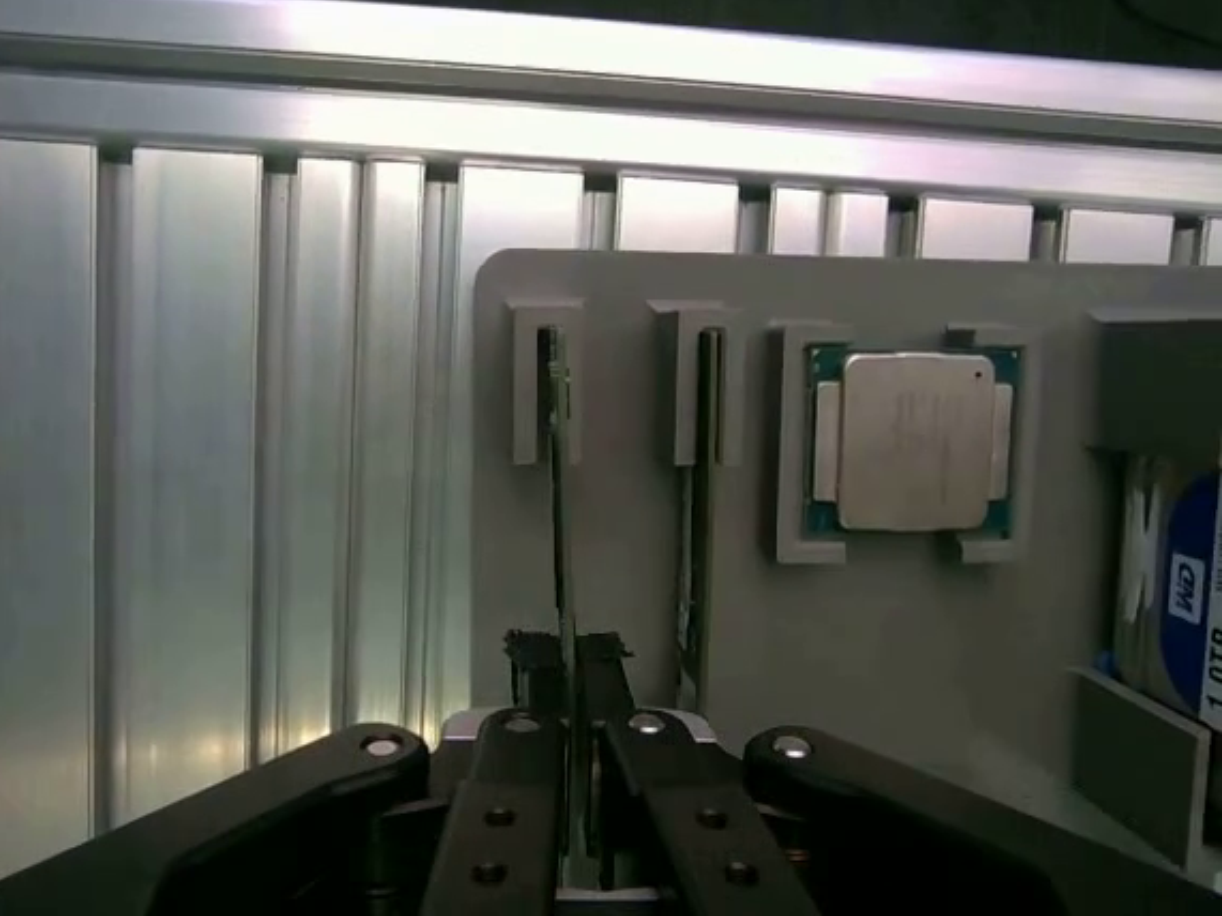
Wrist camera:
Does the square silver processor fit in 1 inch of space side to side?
no

